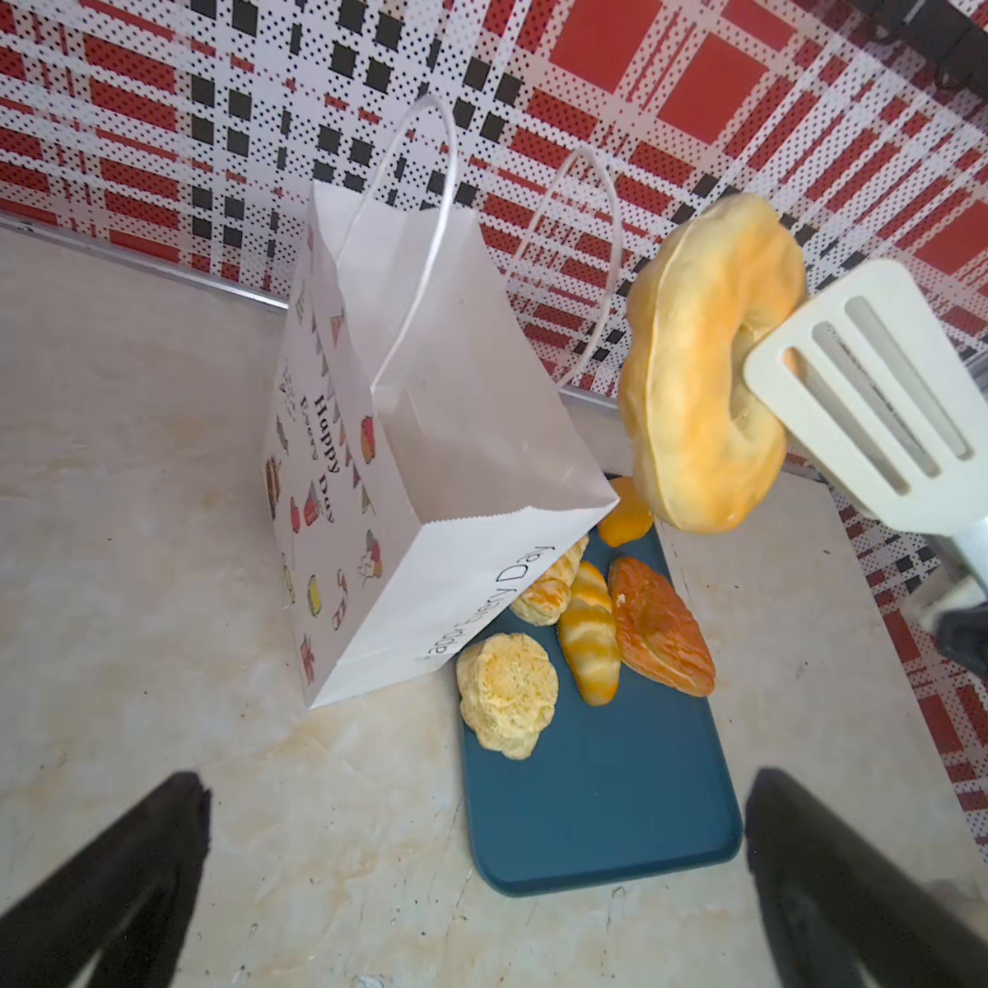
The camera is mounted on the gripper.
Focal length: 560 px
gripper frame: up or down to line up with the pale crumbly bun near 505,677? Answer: down
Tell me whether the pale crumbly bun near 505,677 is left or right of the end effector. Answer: right
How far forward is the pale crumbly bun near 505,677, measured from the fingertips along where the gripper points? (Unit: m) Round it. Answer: 0.27
